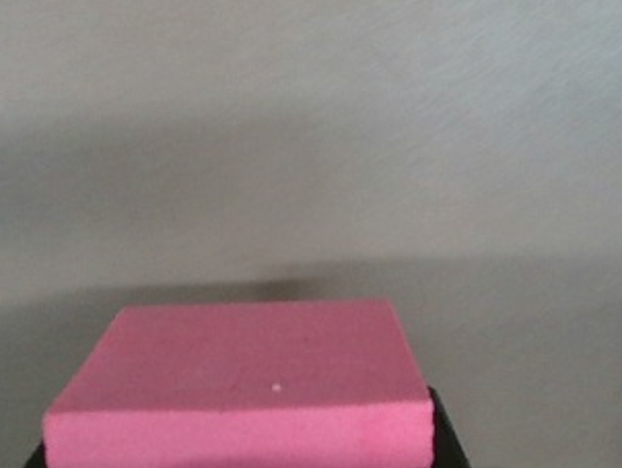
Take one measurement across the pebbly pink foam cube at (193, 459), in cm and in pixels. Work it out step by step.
Real span ≈ 5.9 cm
Edges: (48, 459), (431, 459)
Apparent span = 431 - 48 = 383 px
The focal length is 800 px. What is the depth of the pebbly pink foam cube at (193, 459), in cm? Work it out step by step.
Distance from the camera = focal length × real span / apparent span = 800 × 5.9 / 383 = 12.3 cm
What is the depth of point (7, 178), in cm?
22.1
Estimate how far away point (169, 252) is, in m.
0.222
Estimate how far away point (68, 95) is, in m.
0.220
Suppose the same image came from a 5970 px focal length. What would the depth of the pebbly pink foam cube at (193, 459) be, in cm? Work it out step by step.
Distance from the camera = focal length × real span / apparent span = 5970 × 5.9 / 383 = 92.0 cm
